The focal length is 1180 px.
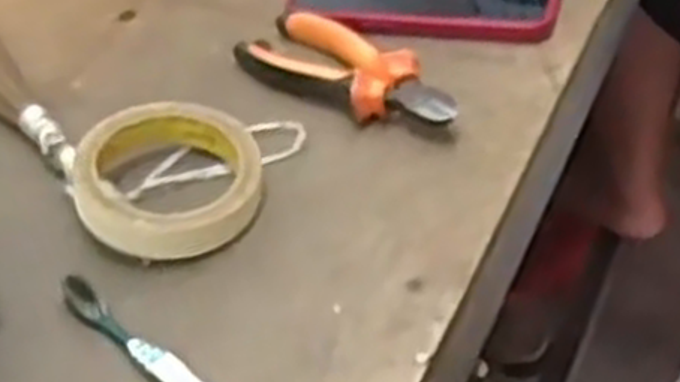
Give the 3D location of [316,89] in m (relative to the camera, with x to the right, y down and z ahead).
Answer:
(-0.014, -0.059, 0.684)

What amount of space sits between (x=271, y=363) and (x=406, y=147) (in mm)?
160

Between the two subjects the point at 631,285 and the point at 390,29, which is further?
the point at 631,285

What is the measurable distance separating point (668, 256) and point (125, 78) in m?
0.88

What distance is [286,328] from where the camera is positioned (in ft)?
1.85

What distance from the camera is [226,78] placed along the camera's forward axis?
70.1 centimetres

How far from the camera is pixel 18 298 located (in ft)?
1.94

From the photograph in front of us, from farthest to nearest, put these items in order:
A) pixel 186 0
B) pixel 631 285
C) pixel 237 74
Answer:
1. pixel 631 285
2. pixel 186 0
3. pixel 237 74

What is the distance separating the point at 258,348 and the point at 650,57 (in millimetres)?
800

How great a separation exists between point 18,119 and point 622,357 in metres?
0.89

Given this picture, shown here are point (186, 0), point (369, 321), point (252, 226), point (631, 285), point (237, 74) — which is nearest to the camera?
point (369, 321)

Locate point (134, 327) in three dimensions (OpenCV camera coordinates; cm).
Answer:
(-9.8, 6.5, 56.6)

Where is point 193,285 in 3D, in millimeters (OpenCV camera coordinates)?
(-73, 47, 590)

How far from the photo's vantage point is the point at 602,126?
1269 mm

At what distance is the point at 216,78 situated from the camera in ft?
2.31

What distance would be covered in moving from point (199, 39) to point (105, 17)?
0.08 m

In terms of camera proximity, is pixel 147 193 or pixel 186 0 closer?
pixel 147 193

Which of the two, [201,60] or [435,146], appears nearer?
[435,146]

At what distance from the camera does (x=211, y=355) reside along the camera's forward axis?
551 millimetres

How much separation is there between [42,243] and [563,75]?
30.5cm

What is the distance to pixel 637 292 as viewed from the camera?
4.569 feet

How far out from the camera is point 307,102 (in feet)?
2.23

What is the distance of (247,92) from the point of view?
2.260 ft
